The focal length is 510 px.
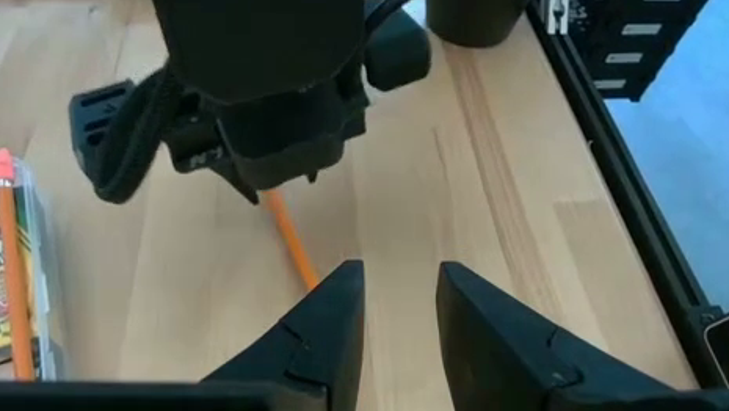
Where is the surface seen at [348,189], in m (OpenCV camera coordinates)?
(-0.011, -0.012, 0.360)

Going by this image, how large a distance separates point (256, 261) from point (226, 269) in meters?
0.019

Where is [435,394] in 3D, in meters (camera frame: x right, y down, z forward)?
(0.039, 0.105, 0.283)

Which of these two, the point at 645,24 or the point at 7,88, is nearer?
the point at 7,88

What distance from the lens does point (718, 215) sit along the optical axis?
138.2 centimetres

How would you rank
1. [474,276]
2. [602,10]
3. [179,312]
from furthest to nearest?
[602,10] > [179,312] > [474,276]

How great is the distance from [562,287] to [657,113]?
60.92 inches

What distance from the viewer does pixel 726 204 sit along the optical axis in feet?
4.626

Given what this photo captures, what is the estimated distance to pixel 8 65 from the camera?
1.348 ft

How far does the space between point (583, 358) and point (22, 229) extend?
0.304 meters

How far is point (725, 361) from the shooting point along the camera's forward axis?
28.3cm

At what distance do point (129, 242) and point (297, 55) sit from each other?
0.227m

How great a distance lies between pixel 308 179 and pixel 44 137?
0.201m

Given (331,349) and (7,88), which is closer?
(331,349)

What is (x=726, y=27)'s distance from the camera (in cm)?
191.3

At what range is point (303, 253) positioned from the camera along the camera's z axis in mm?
325

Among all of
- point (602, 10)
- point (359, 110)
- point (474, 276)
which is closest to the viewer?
point (474, 276)

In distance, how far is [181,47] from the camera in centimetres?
13.7

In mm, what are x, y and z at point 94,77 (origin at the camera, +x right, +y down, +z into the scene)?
(-222, -105, 409)

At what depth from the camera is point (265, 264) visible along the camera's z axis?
32.2 cm

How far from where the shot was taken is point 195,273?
0.315 meters

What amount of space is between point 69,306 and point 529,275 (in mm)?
284

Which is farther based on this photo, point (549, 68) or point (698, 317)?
point (549, 68)
